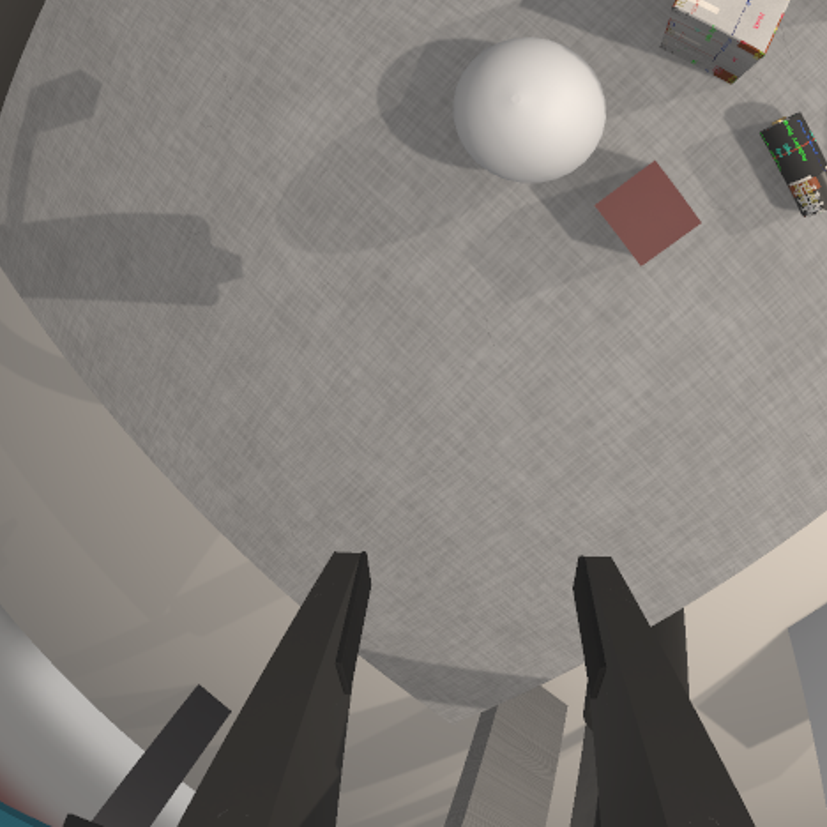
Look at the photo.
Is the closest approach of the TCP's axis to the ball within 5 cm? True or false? False.
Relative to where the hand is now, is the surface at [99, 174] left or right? Left.
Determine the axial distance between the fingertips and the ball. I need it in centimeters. About 14.9 cm.
